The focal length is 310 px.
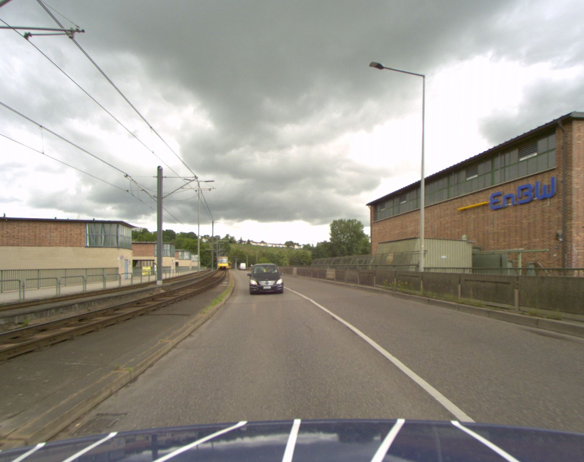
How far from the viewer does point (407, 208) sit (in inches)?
1199

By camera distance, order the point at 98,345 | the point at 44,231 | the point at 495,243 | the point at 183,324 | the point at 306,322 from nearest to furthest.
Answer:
1. the point at 98,345
2. the point at 183,324
3. the point at 306,322
4. the point at 495,243
5. the point at 44,231

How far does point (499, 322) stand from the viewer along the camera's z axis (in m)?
7.17

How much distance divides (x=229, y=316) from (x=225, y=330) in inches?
85.5

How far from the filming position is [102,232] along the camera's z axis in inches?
1129

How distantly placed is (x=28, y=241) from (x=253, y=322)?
28831 millimetres

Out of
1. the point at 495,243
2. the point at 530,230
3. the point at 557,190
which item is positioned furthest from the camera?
the point at 495,243

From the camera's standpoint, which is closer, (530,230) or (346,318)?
(346,318)

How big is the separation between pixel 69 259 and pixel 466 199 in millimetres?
33464

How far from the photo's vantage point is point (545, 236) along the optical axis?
16.5 m

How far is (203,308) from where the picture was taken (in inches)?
426

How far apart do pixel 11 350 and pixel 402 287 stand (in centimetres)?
1224

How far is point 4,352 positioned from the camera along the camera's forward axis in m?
5.14

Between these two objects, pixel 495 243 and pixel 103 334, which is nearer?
pixel 103 334

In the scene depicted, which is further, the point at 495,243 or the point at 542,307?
the point at 495,243

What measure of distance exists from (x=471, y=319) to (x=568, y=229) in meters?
11.9

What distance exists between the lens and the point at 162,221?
59.8 feet

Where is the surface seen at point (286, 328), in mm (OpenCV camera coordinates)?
(-127, 2591, 7862)

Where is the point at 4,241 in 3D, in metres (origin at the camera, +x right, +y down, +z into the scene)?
(-24.76, 1.06, 27.09)

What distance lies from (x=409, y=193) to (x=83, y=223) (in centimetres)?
3060

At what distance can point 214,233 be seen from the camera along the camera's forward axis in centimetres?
5913

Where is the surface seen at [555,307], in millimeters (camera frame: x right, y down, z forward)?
(5706, 1652, 6343)

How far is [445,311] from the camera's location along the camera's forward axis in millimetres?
9249
